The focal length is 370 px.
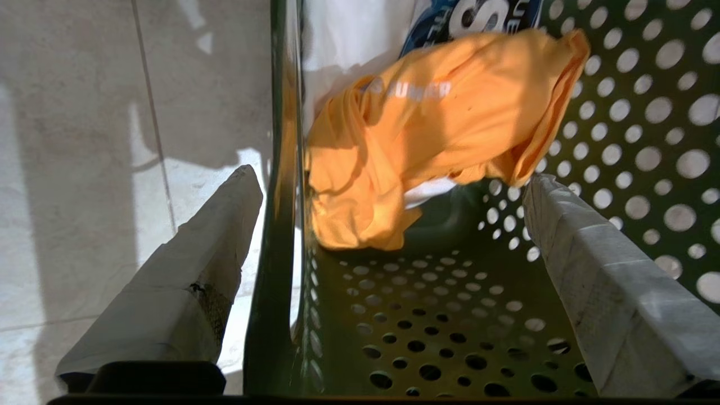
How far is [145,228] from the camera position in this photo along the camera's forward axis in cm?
41.6

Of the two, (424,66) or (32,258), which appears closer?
(424,66)

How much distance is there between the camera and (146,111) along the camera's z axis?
0.395m

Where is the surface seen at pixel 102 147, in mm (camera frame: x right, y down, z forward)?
(-280, -65, 388)

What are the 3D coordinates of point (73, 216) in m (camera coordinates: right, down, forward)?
(-0.315, 0.011, 0.392)

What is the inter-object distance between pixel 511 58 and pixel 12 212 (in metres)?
0.502

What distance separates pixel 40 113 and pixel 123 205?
0.386 feet

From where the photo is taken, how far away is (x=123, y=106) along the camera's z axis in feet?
1.271

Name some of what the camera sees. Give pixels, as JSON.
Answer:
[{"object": "basket wall", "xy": [273, 315]}]

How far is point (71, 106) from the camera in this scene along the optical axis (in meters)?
0.373

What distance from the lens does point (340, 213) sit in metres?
0.339

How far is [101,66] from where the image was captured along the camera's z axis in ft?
1.230

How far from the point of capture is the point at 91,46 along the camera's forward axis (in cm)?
36.9

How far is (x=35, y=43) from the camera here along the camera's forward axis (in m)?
0.355

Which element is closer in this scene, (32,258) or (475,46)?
(475,46)

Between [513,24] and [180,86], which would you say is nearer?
[513,24]

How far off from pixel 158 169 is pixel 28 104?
13.0cm

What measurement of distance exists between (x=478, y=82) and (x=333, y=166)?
134 mm
